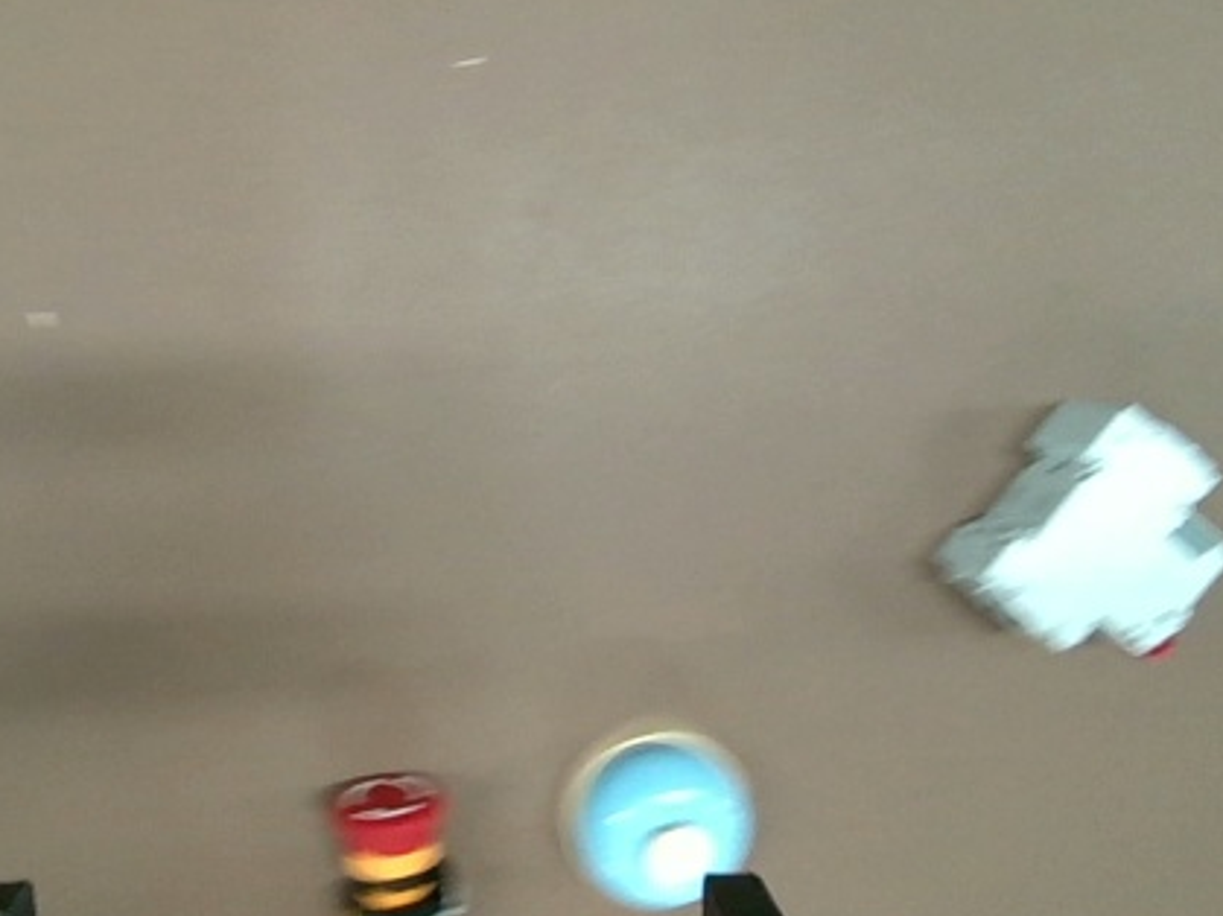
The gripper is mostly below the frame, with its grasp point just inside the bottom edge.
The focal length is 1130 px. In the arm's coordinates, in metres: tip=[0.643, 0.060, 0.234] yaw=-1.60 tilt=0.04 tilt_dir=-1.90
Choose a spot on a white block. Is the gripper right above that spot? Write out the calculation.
White block: at (1087, 535)
Spot straight below the gripper: (378, 568)
Error right in the image ≈ 0.238 m
Error up in the image ≈ 0.014 m
Image right, in the arm's axes = (cos(yaw), sin(yaw)) = (cos(-1.60), sin(-1.60)) = (-0.029, -1.000)
Image up, in the arm's axes = (-sin(yaw), cos(yaw)) = (1.000, -0.029)
Move = error right * image right + error up * image up = 0.238 * (-0.029, -1.000) + 0.014 * (1.000, -0.029) = (0.007, -0.238) m
Target = tip + move = (0.643, 0.060) + (0.007, -0.238) = (0.650, -0.178) m
Distance to move = sqrt(0.007^2 + (-0.238)^2) = 0.238 m
Lined up (within 0.02 m)? 0.238 >= 0.02, so no
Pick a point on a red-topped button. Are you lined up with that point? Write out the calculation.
Red-topped button: at (389, 891)
Spot straight below the gripper: (378, 568)
Error right in the image ≈ 0.001 m
Error up in the image ≈ -0.108 m
Image right, in the arm's axes = (cos(yaw), sin(yaw)) = (cos(-1.60), sin(-1.60)) = (-0.029, -1.000)
Image up, in the arm's axes = (-sin(yaw), cos(yaw)) = (1.000, -0.029)
Move = error right * image right + error up * image up = 0.001 * (-0.029, -1.000) + (-0.108) * (1.000, -0.029) = (-0.108, 0.002) m
Target = tip + move = (0.643, 0.060) + (-0.108, 0.002) = (0.535, 0.062) m
Distance to move = sqrt((-0.108)^2 + 0.002^2) = 0.108 m
Lined up (within 0.02 m)? 0.108 >= 0.02, so no
